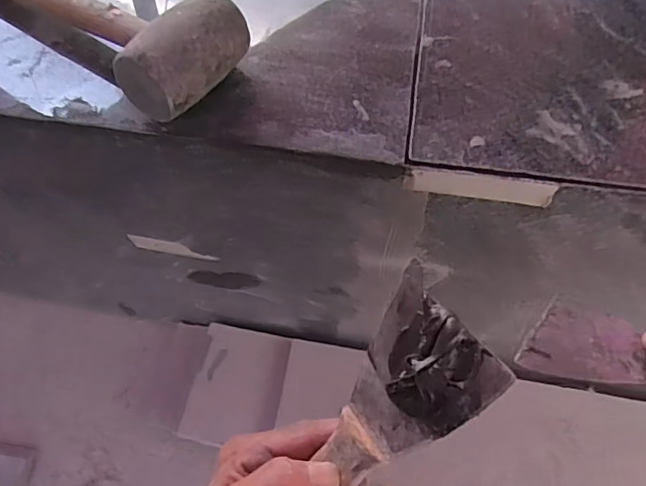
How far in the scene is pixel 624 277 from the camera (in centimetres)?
46.4

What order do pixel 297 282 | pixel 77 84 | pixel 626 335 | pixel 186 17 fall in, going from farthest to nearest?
1. pixel 297 282
2. pixel 77 84
3. pixel 186 17
4. pixel 626 335

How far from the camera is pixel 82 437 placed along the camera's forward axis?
67.1 centimetres

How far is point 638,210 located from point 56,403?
702mm

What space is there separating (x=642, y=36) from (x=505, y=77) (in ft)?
0.419

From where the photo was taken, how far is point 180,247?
0.550 m

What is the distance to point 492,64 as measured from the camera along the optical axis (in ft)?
1.452

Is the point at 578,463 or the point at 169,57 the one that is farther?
the point at 578,463

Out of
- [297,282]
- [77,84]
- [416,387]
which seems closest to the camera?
[416,387]

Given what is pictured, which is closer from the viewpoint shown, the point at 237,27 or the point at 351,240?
the point at 237,27

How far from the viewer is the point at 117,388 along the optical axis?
708mm

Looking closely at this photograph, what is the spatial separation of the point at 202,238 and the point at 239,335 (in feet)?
0.653

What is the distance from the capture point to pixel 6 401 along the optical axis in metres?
0.690

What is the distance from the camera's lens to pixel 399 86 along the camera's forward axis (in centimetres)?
42.8

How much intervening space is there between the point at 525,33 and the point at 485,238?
0.579ft

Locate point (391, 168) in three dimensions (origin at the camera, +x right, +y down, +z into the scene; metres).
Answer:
(0.049, -0.054, 0.390)

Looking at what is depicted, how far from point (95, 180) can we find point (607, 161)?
1.372ft

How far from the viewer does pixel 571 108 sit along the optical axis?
1.360 feet

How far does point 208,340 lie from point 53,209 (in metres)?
0.259

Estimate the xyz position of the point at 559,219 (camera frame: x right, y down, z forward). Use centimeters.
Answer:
(17.6, -1.7, 41.3)

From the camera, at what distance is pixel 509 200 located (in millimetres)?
402

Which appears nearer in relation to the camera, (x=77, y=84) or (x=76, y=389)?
(x=77, y=84)

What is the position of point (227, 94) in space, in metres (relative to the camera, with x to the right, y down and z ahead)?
(-0.077, -0.118, 0.417)
